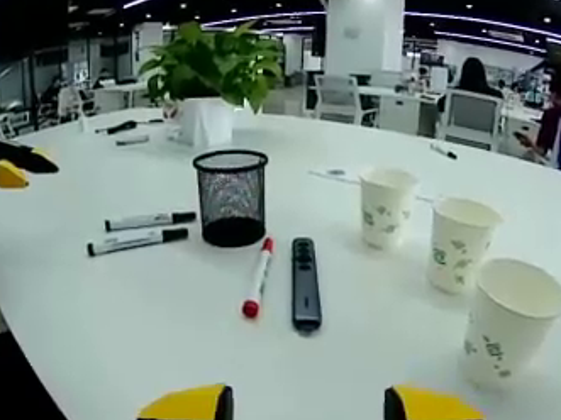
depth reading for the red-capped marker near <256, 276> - 348 mm
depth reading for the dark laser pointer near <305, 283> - 330 mm
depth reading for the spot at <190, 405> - 87 mm
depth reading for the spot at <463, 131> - 2454 mm
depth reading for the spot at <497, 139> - 2324 mm
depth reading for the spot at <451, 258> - 315 mm
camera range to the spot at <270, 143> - 951 mm
